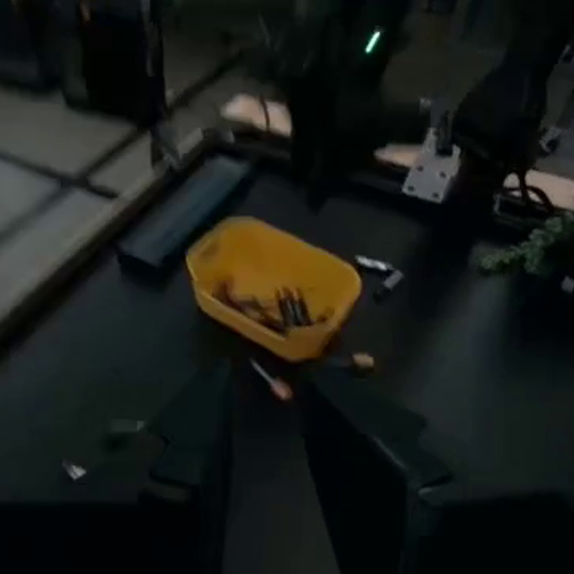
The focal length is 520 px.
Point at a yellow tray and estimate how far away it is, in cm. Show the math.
Pixel: (247, 254)
Opposite edges: (197, 242), (340, 325)
Size in the image = √((340 − 197)² + (325 − 242)²) = 165 px
Actual size ≈ 16.4 cm
Distance = focal length × actual size / size in the image = 520 × 16.4 / 165 = 51.7 cm
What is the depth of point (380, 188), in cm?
68.0
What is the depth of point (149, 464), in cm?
6.3
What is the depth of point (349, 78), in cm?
39.0
